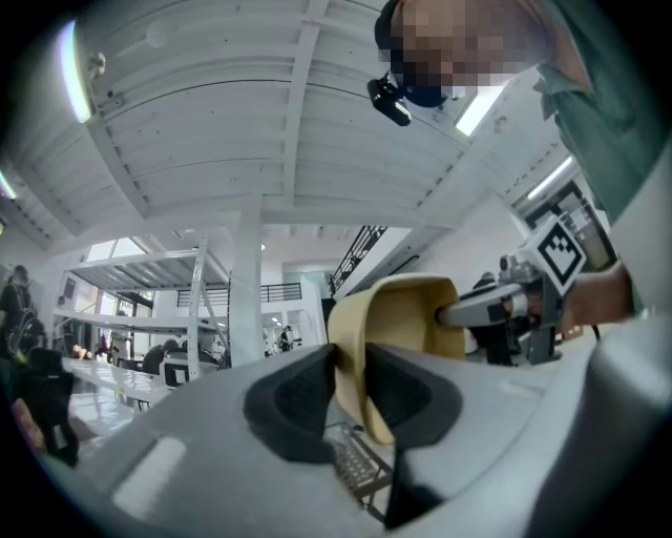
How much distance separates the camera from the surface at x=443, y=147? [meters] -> The depth of the surface at x=443, y=147 is 1.415 meters.
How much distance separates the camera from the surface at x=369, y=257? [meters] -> The depth of the surface at x=369, y=257 is 4.104 meters.
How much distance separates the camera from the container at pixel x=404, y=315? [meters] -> The depth of the container at pixel x=404, y=315 is 0.166 meters.
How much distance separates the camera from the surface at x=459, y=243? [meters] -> The depth of the surface at x=459, y=243 is 2.851 meters.
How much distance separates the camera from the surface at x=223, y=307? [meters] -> The depth of the surface at x=223, y=307 is 5.475 meters.
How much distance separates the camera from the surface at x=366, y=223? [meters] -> The depth of the surface at x=366, y=223 is 2.177 meters.
